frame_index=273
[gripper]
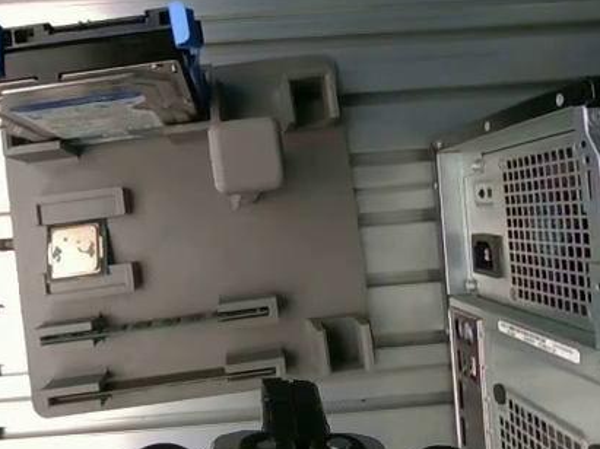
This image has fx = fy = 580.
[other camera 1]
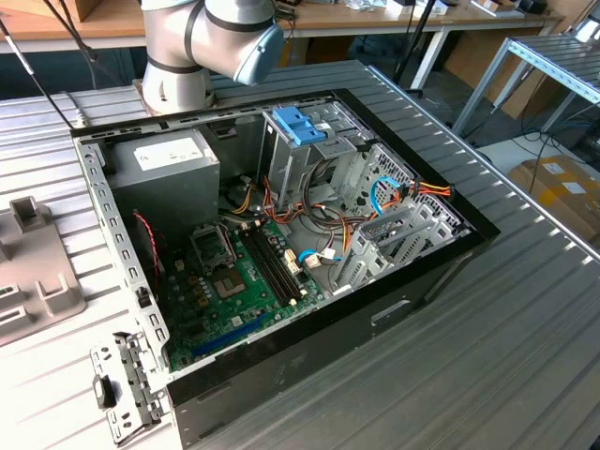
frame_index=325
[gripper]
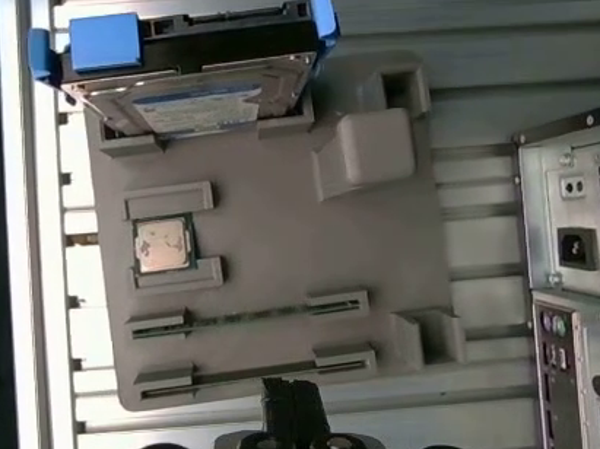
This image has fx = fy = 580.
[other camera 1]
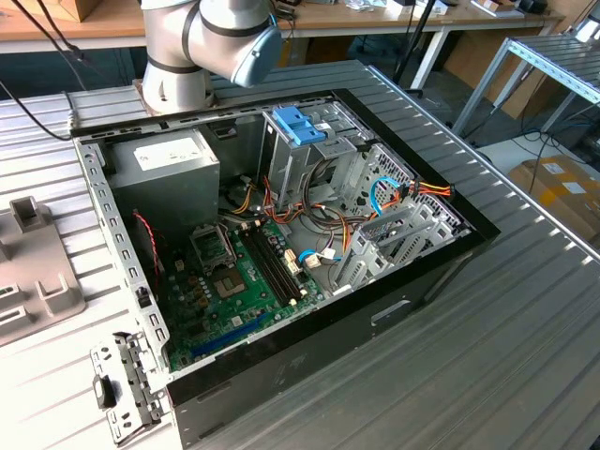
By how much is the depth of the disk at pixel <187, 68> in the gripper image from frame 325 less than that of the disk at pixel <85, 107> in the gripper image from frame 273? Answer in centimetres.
4.1 cm

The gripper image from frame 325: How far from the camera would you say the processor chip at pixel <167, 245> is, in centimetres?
around 34.9 cm

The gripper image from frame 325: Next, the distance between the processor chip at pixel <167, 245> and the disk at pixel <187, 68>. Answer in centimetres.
around 15.7 cm

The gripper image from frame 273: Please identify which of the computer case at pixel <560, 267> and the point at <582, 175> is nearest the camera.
the point at <582, 175>

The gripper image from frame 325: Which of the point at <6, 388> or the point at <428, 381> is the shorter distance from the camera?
the point at <428, 381>

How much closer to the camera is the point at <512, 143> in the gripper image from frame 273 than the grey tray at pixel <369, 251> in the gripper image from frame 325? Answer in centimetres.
7.0 cm

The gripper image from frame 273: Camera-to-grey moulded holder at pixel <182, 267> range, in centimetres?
around 36.0 cm

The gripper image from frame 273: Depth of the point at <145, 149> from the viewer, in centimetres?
around 35.5 cm

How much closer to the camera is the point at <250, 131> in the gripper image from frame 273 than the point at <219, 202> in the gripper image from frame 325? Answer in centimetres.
13.4 cm

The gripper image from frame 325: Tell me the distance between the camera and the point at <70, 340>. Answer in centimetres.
around 36.3 cm

